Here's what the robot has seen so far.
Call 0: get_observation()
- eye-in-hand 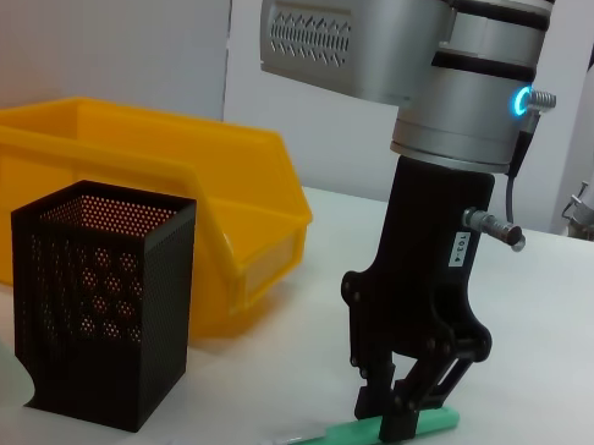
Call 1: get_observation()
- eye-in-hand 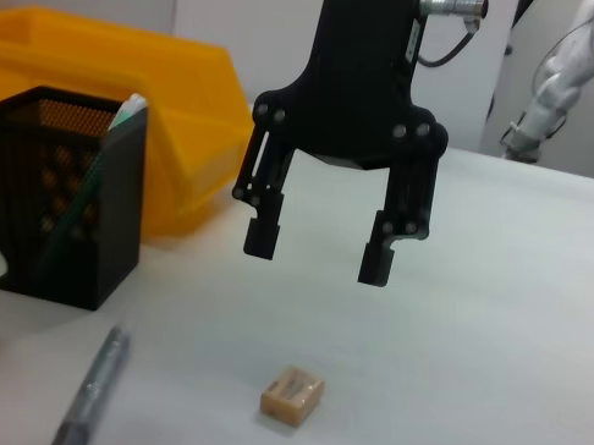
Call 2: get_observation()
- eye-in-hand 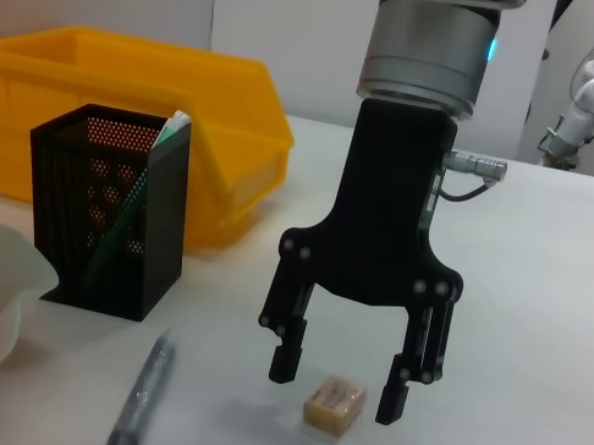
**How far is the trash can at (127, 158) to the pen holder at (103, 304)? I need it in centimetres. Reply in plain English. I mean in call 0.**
Somewhere around 12 centimeters.

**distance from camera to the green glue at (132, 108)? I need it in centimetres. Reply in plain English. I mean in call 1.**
About 44 centimeters.

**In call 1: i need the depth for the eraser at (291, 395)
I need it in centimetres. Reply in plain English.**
37 centimeters or so.

